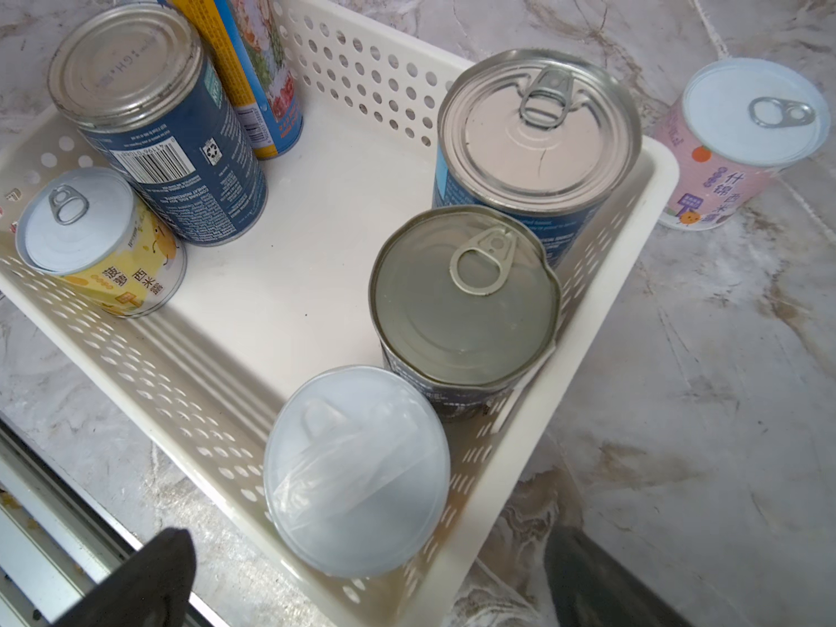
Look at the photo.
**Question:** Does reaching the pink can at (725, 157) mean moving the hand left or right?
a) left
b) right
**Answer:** b

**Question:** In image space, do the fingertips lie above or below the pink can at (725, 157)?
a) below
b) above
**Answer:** a

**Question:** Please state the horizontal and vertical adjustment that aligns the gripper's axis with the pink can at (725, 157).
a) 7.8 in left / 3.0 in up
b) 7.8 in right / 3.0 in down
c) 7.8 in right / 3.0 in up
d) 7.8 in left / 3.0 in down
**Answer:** c

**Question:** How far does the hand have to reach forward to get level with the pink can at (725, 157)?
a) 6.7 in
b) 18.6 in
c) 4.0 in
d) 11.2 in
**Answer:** a

